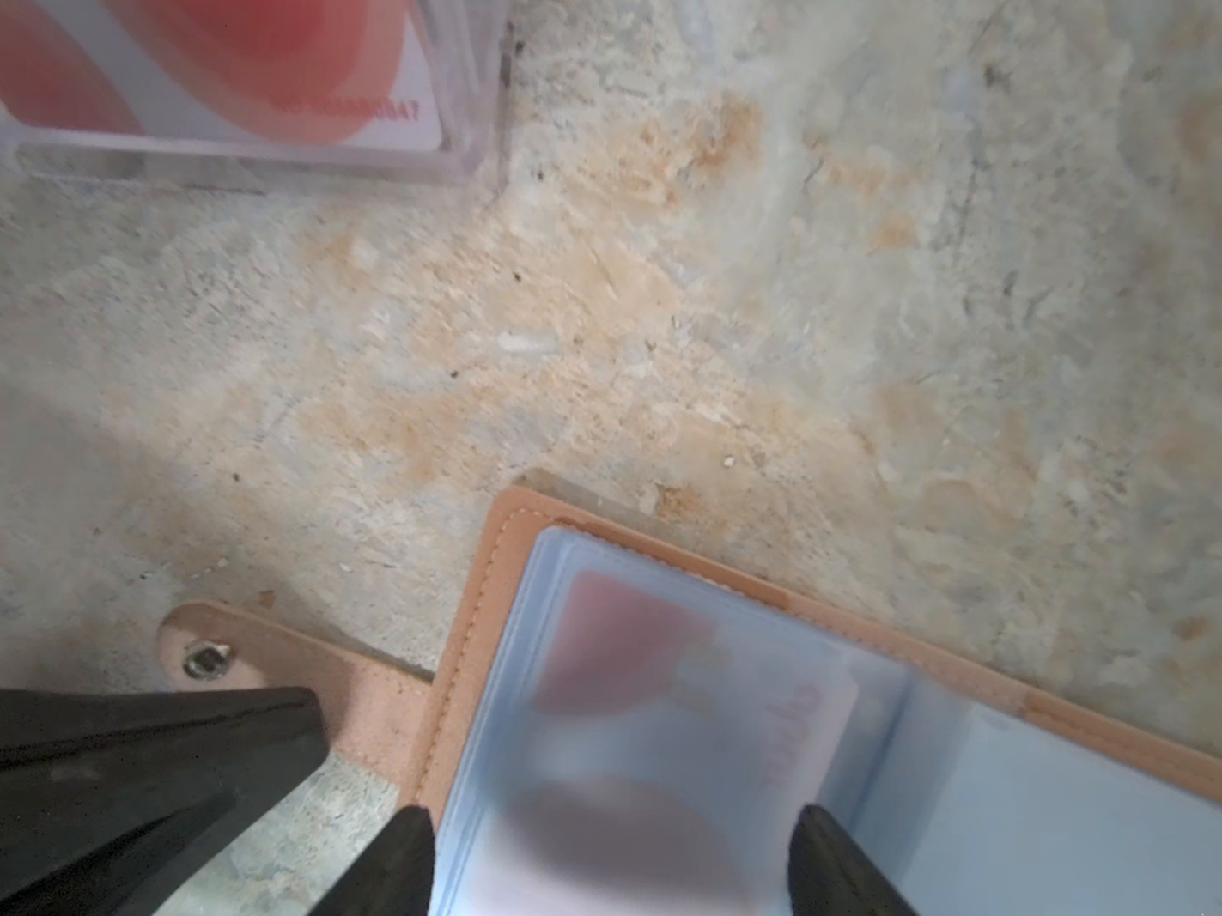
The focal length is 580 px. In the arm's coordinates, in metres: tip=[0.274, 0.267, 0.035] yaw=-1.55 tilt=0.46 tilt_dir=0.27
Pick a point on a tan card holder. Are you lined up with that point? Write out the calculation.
Tan card holder: pixel (392, 715)
Going straight down, the gripper lands at: (622, 770)
Offset right in the image ~ -0.048 m
Offset up in the image ~ 0.008 m
Image right, in the arm's axes = (cos(yaw), sin(yaw)) = (cos(-1.55), sin(-1.55)) = (0.021, -1.000)
Image up, in the arm's axes = (-sin(yaw), cos(yaw)) = (1.000, 0.021)
Move = offset right * image right + offset up * image up = -0.048 * (0.021, -1.000) + 0.008 * (1.000, 0.021) = (0.007, 0.048) m
Target = tip + move = (0.274, 0.267) + (0.007, 0.048) = (0.281, 0.315) m
Length of the move = sqrt(0.007**2 + 0.048**2) = 0.049 m
Lined up (within 0.02 m)? 0.049 >= 0.02, so no
